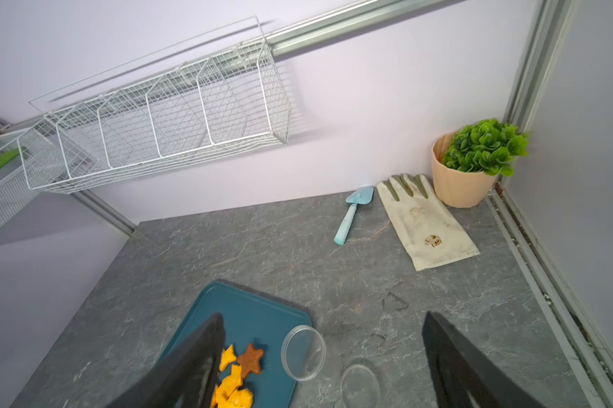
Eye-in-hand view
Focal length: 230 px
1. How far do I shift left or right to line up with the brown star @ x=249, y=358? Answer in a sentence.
Centering the tool tip on the brown star @ x=249, y=358 calls for a sideways translation of 14.0 centimeters left.
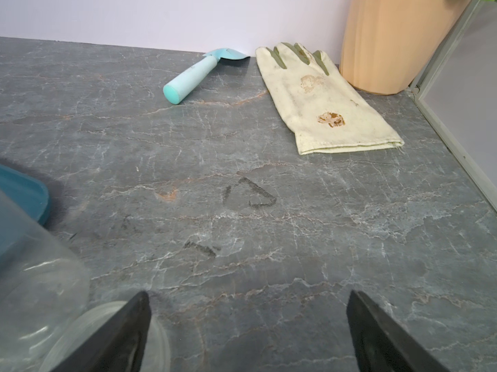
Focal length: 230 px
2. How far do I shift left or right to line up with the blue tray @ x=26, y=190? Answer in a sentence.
Centering the tool tip on the blue tray @ x=26, y=190 calls for a sideways translation of 19.9 centimeters left.
